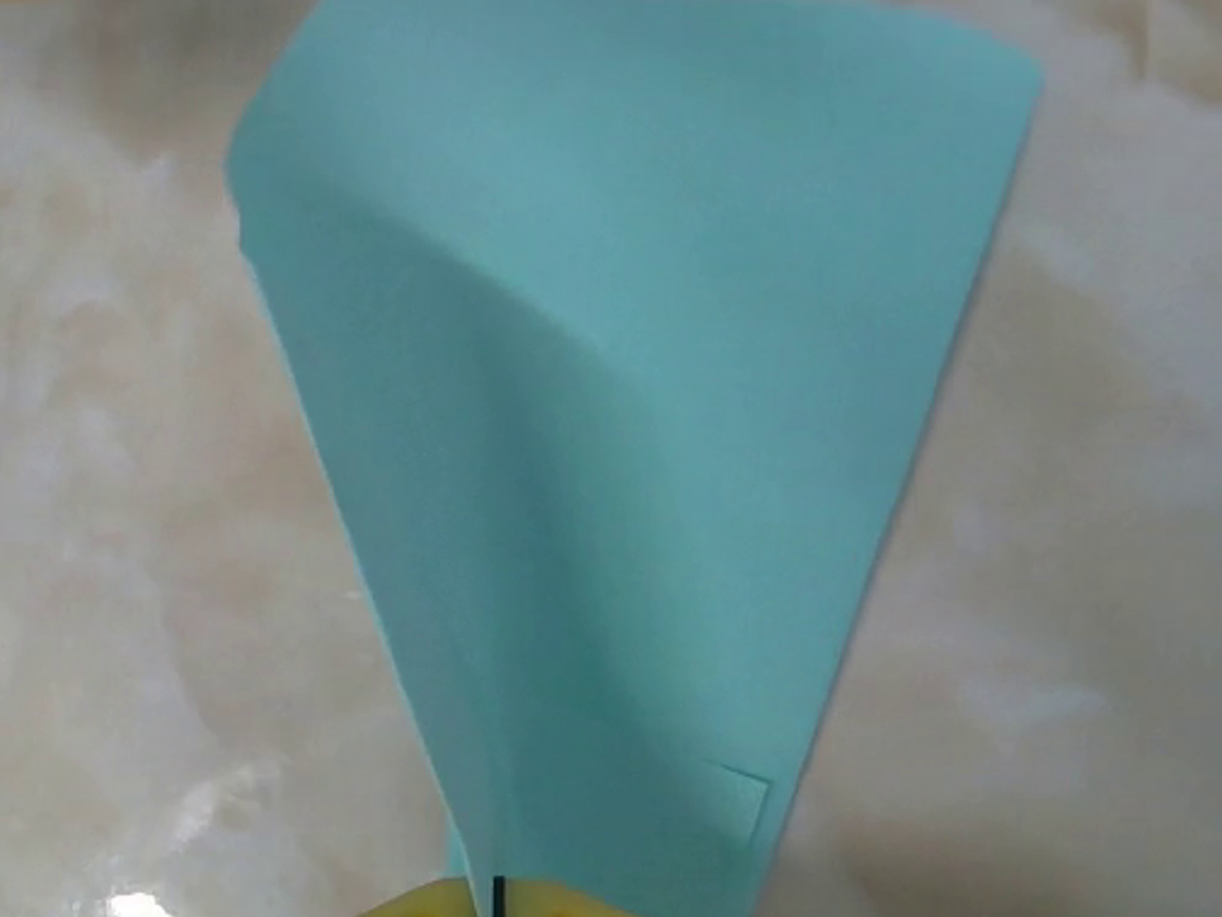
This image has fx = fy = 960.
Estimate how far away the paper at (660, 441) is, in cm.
13.1
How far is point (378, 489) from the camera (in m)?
0.13
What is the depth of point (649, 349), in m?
0.12
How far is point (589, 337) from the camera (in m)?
0.12
